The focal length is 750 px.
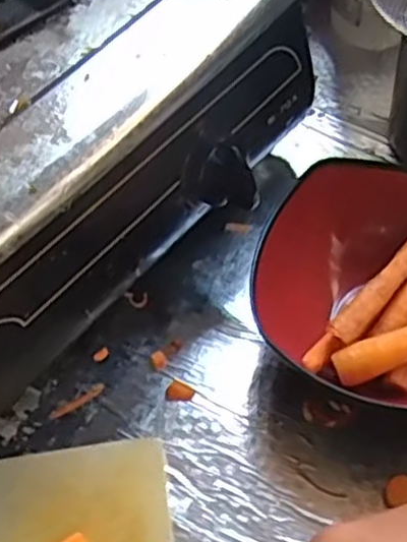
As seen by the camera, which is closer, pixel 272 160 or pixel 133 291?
pixel 133 291

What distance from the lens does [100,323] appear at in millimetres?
520

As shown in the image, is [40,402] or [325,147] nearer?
[40,402]

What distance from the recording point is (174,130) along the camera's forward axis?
44.0cm

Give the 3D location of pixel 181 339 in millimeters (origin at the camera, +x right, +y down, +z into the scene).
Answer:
(-14, 46, 507)

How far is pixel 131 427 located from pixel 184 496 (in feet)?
0.186

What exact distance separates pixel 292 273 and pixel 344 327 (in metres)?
0.058

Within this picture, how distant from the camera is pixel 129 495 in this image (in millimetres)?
440

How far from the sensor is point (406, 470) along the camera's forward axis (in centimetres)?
44.2

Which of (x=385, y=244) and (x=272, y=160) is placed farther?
(x=272, y=160)

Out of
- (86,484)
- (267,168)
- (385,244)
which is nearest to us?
(86,484)

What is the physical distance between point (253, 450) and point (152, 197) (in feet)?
0.546

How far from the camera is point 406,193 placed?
49.3 cm

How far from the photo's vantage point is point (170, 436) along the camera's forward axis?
464 mm

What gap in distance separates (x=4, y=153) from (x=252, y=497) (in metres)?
0.239

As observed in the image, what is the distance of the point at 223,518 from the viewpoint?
0.433 m

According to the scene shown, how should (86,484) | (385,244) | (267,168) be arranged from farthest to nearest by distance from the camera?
(267,168), (385,244), (86,484)

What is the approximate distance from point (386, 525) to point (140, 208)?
234 millimetres

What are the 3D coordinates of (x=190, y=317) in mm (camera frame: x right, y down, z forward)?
(-8, 32, 520)

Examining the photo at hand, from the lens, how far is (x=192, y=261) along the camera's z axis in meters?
0.548

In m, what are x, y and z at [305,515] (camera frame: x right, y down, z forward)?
(0.059, 0.140, 0.429)

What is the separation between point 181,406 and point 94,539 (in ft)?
0.313

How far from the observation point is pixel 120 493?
44.1 cm
